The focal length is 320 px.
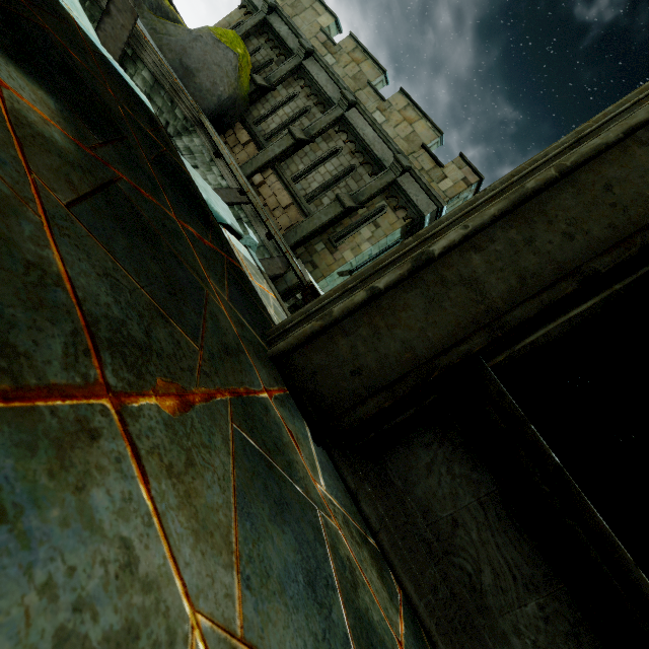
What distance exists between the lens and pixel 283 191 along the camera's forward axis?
12.2 meters

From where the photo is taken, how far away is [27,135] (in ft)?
3.21

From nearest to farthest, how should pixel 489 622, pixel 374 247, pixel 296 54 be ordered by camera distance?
pixel 489 622 → pixel 374 247 → pixel 296 54

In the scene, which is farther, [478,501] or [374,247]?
[374,247]

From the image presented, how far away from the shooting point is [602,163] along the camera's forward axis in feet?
5.56

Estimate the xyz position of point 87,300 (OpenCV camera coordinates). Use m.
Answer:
(-0.58, -0.06, 0.79)

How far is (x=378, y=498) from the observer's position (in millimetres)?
1716

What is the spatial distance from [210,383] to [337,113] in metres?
13.9

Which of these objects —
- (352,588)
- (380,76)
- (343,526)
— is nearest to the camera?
(352,588)

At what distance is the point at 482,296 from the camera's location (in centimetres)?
170

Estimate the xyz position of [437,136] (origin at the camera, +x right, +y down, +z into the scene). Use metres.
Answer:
(3.94, -6.55, 11.30)

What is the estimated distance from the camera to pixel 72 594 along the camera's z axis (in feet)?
1.44

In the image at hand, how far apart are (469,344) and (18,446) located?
1.65m

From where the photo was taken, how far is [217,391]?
3.66ft

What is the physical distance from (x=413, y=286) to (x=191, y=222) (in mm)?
1419

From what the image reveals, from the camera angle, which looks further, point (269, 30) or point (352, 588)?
point (269, 30)

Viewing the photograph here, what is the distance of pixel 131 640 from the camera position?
47 centimetres

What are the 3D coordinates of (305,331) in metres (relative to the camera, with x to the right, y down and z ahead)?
(-0.11, 0.04, 1.83)

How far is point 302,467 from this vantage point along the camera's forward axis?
1.38 m

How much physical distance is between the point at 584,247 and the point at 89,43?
3566mm

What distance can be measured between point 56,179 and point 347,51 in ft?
51.8

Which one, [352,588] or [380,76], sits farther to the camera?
[380,76]

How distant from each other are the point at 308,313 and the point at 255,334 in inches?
13.9
